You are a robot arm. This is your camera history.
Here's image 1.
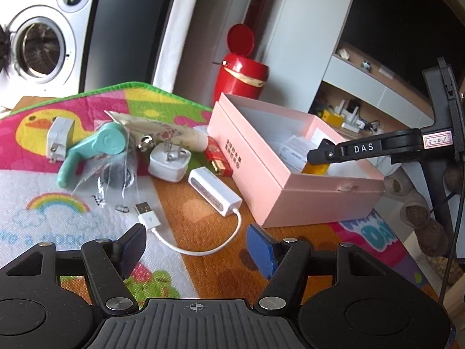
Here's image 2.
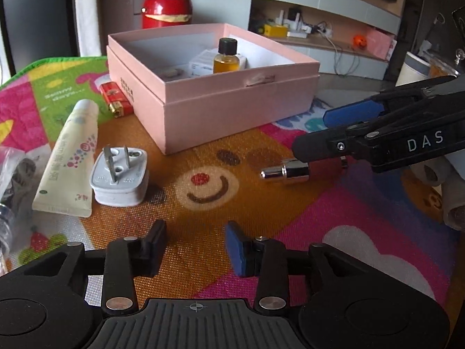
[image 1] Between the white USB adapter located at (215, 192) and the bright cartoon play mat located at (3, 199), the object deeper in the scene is the white USB adapter.
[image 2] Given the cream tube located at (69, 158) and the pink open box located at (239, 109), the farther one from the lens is the pink open box.
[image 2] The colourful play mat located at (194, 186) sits 20.6 centimetres from the camera.
